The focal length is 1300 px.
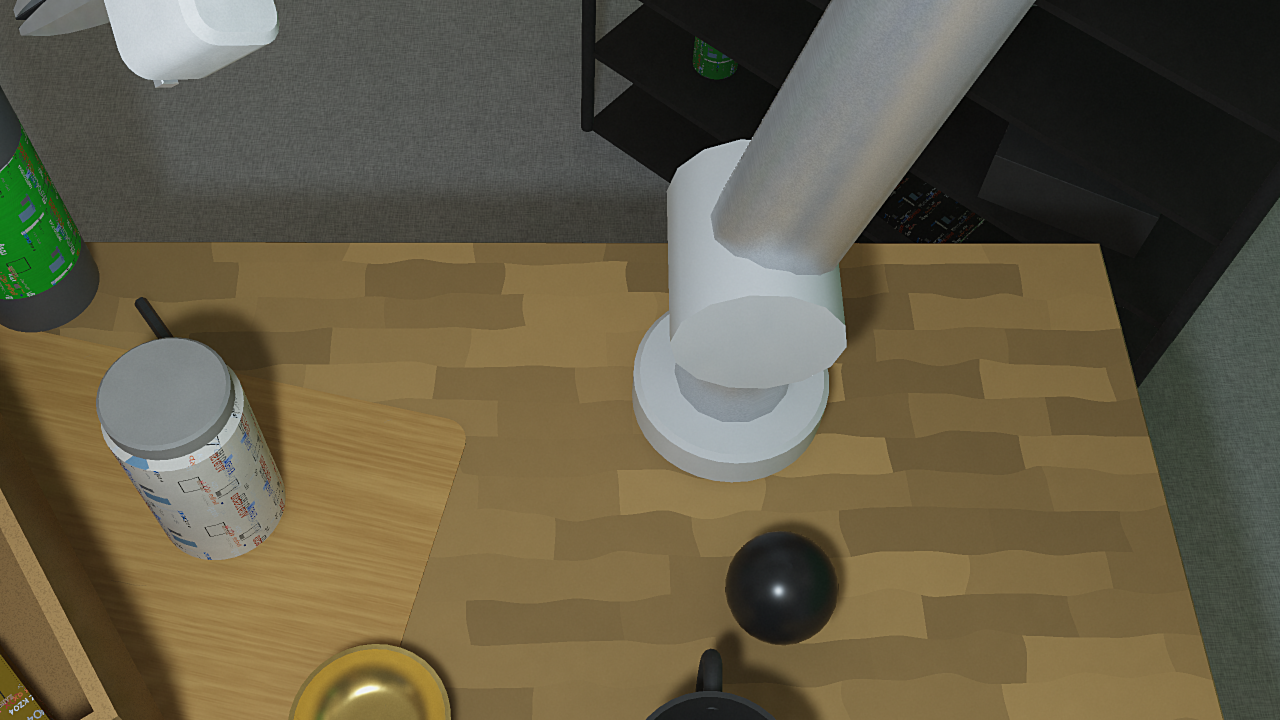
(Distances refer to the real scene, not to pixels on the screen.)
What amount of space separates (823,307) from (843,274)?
10.01 inches

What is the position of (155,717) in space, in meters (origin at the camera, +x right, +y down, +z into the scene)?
(-0.265, 0.195, 0.712)

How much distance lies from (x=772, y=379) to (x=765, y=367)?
1.4cm

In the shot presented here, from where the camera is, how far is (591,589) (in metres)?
0.802

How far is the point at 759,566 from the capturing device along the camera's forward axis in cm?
74.7

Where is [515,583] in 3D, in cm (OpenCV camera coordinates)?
(-7.7, 13.7, 80.2)

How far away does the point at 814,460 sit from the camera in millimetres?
855

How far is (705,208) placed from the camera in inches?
28.24

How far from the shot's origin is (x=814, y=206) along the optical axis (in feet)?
2.102

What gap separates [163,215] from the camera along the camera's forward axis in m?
1.816

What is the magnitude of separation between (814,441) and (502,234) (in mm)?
1036

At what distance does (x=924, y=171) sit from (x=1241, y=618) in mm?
665

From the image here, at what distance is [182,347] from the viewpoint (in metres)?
0.707

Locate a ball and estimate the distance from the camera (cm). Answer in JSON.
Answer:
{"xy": [781, 588], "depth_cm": 74.0}

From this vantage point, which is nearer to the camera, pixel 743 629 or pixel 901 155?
pixel 901 155

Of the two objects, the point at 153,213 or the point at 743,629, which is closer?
the point at 743,629

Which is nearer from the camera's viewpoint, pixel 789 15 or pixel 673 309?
pixel 673 309

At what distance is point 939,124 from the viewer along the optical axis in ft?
1.989
